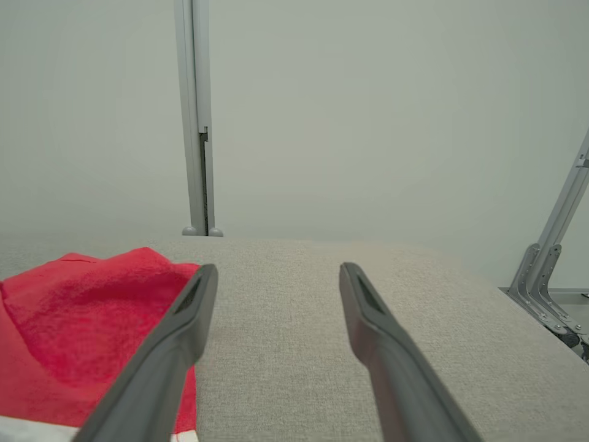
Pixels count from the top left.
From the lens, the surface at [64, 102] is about 69 cm away.
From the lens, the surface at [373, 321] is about 8 cm away.
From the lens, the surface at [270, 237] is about 85 cm away.
